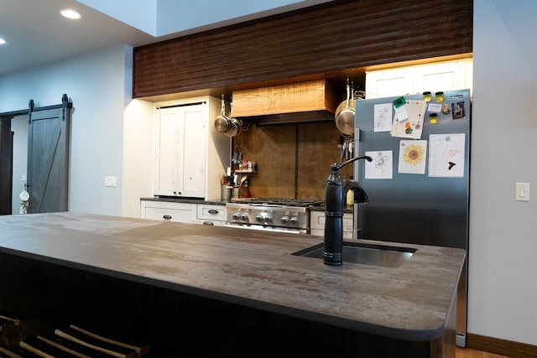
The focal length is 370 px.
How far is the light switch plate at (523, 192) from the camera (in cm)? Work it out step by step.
Edges: (522, 182), (522, 201)
Real span ≈ 12.1 cm
Span in pixels = 201 − 182 = 19 px
Depth = focal length × real span / span in pixels = 370 × 12.1 / 19 = 235.6 cm
